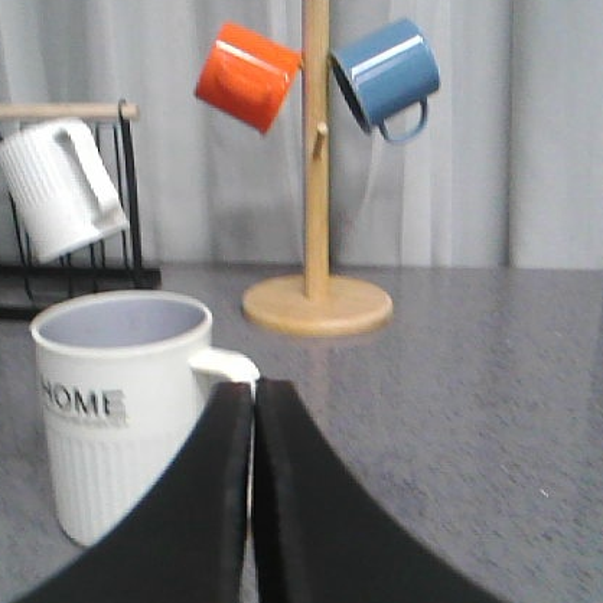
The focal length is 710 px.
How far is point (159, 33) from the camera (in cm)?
76.7
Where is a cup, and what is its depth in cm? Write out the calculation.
Pixel: (68, 202)
Edge pixels: (35, 126), (85, 246)
Size in pixels = √((85 − 35)² + (246 − 126)²) = 130 px
Physical size ≈ 10.3 cm
Distance = focal length × physical size / size in pixels = 710 × 10.3 / 130 = 56.3 cm
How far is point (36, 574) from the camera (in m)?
0.309
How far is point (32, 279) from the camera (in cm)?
69.3
